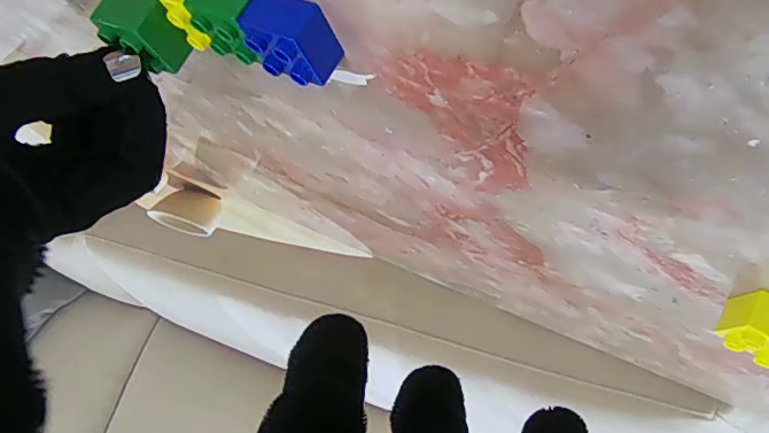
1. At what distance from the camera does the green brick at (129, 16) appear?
284 mm
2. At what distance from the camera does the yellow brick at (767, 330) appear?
275 mm
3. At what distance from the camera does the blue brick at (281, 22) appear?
250 mm
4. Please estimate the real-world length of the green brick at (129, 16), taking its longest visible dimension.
45 mm
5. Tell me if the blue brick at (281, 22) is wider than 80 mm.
no
